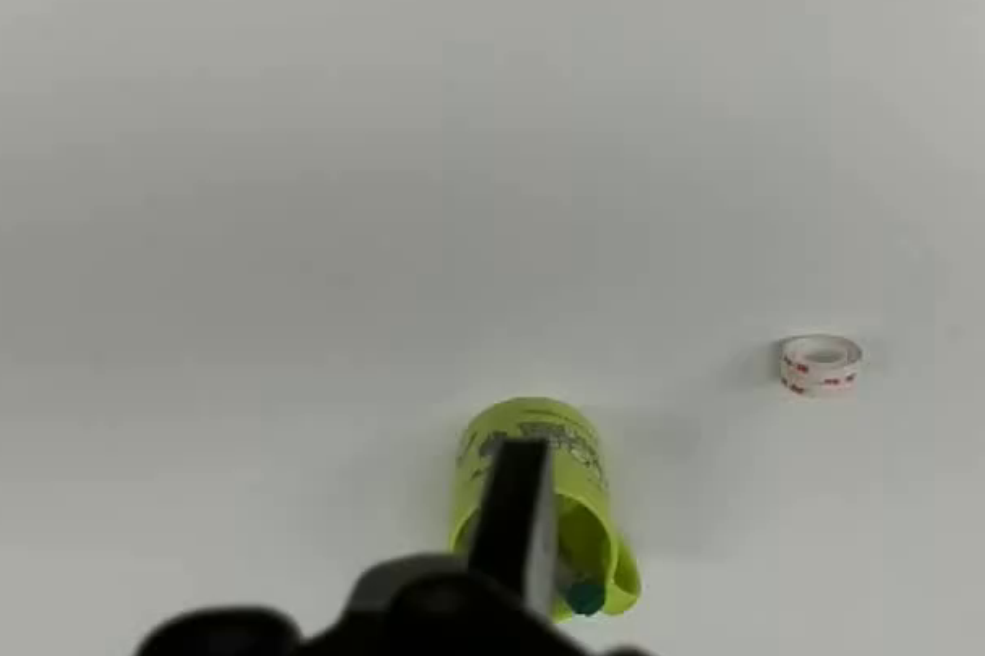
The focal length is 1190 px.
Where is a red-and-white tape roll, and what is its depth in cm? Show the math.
Location: (818, 357)
Edge pixels: (780, 365), (861, 365)
Size in the image = 861 - 780 = 81 px
Actual size ~ 4.3 cm
Distance = focal length * actual size / size in the image = 1190 * 4.3 / 81 = 63.2 cm
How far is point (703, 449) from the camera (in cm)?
68.9
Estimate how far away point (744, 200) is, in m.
0.626
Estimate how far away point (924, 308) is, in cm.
66.5
